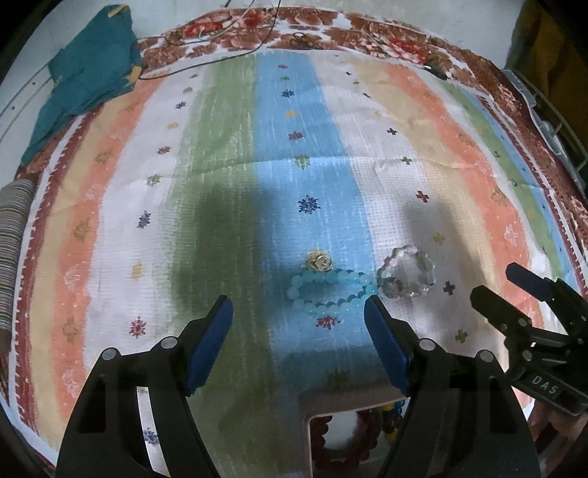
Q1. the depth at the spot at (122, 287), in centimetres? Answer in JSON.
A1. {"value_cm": 17.9}

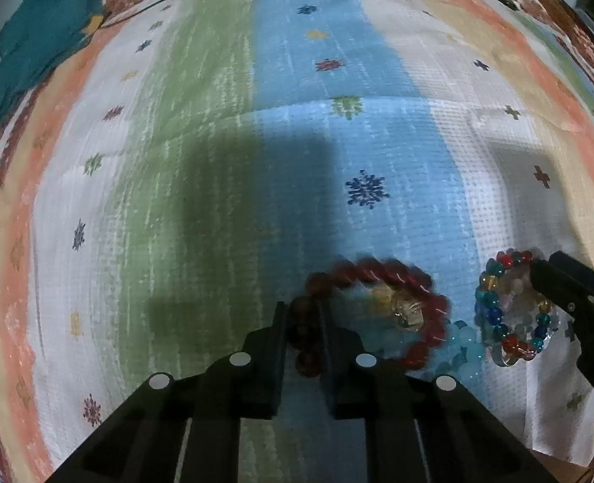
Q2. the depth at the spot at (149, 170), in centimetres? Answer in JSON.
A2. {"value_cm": 14.3}

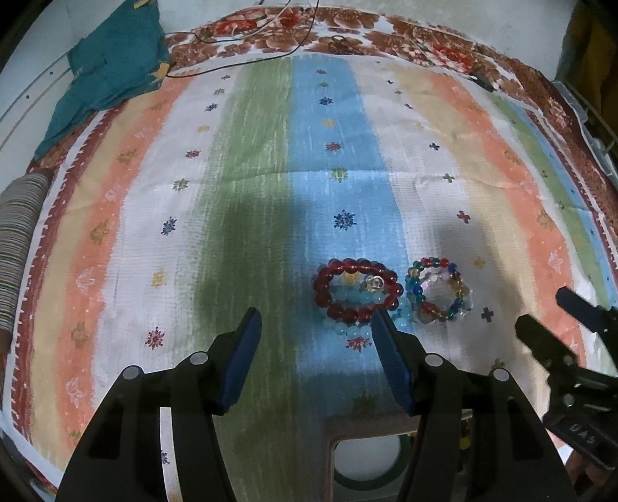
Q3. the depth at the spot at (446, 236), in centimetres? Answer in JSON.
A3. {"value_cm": 22.8}

